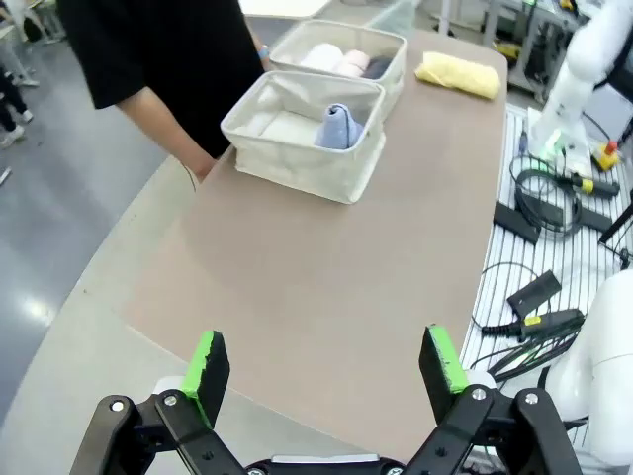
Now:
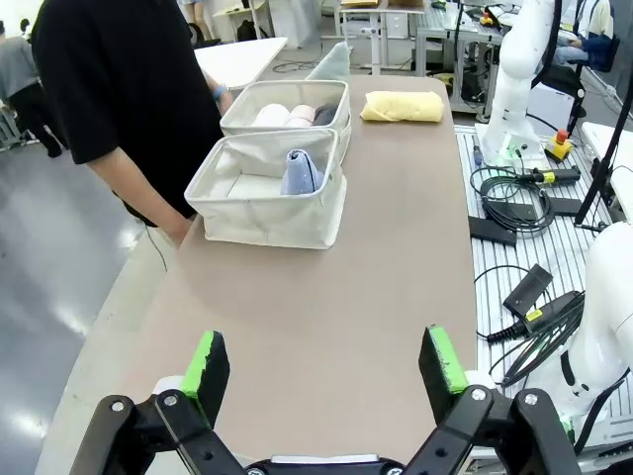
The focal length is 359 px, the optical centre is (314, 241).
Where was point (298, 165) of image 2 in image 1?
[335, 121]
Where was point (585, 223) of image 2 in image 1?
[609, 243]
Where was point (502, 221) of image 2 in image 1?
[530, 216]
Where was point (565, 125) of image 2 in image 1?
[619, 133]
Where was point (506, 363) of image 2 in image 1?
[493, 360]
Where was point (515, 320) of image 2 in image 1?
[514, 319]
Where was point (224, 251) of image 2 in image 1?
[249, 185]
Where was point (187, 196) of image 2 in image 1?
[223, 126]
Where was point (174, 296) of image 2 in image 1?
[194, 220]
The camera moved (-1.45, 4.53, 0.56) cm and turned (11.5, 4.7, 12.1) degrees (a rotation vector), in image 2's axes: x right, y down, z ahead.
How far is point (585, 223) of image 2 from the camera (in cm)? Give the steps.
In image 1: (609, 243)
Lens distortion: too large to triangulate
Depth by eye: about 81.5 cm
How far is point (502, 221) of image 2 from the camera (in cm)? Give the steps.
In image 1: (530, 216)
Lens distortion: too large to triangulate
Depth by eye: about 84.1 cm
